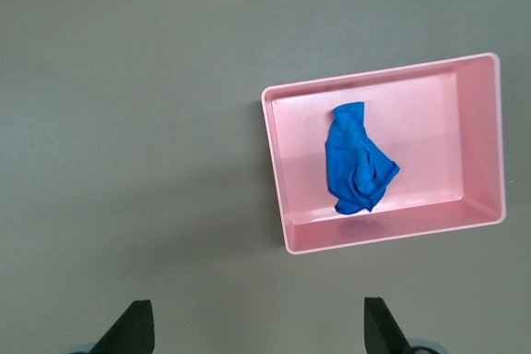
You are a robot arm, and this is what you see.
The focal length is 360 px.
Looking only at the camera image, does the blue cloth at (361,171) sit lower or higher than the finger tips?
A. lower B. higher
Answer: B. higher
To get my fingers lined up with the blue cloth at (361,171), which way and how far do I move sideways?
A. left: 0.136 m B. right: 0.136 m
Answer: B. right: 0.136 m
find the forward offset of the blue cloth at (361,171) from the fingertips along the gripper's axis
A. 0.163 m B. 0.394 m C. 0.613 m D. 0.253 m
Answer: B. 0.394 m
